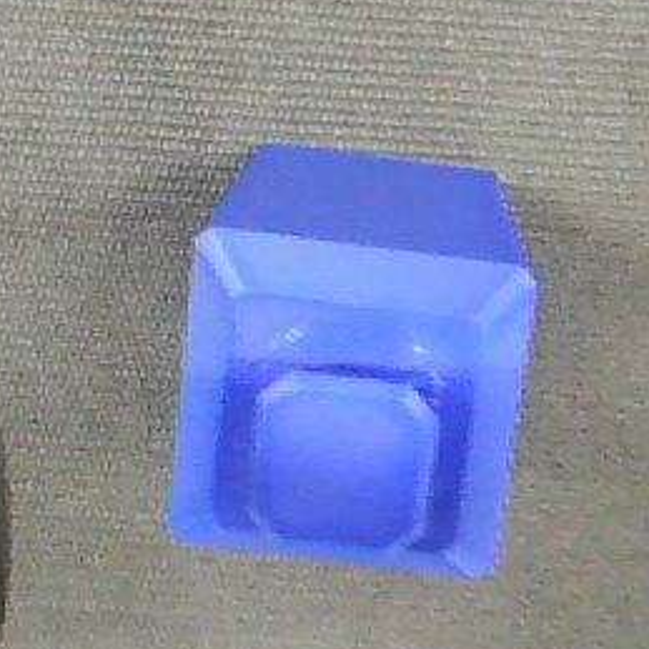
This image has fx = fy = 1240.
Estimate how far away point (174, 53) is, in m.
0.229
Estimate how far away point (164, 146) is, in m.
0.233
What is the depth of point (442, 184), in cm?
21.2
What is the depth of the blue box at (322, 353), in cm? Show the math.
Real span ≈ 4.4 cm
Edge pixels: (189, 337), (523, 378)
Span in the image = √((523 - 189)² + (378 - 337)²) = 337 px
Distance from the camera = focal length × real span / span in the image = 1240 × 4.4 / 337 = 16.2 cm
